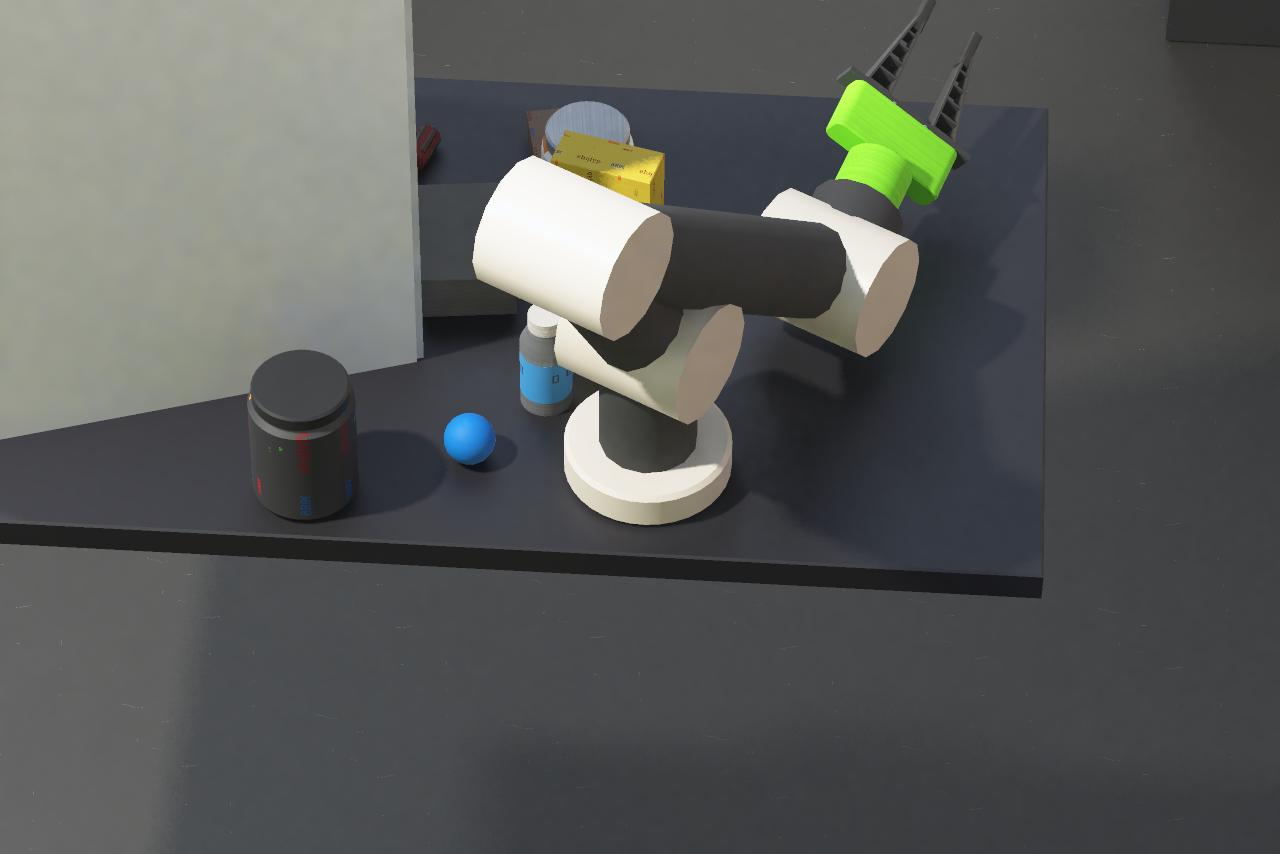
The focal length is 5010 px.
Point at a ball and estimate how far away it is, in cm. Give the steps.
Position in the image: (469, 438)
Edge pixels: (469, 413), (469, 464)
Size in pixels = 464 - 413 = 51 px
Actual size: about 4.2 cm
Distance = focal length * actual size / size in pixels = 5010 * 4.2 / 51 = 412.6 cm
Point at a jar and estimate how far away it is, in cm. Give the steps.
Position in the image: (303, 435)
Edge pixels: (298, 350), (307, 519)
Size in pixels = sqrt((307 - 298)^2 + (519 - 350)^2) = 169 px
Actual size: about 14.2 cm
Distance = focal length * actual size / size in pixels = 5010 * 14.2 / 169 = 421.0 cm
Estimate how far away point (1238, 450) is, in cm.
535.1
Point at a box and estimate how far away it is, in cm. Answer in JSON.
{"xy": [453, 252], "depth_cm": 426.6}
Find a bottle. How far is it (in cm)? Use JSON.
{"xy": [542, 366], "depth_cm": 415.4}
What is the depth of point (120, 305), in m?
4.099
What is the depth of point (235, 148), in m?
4.006
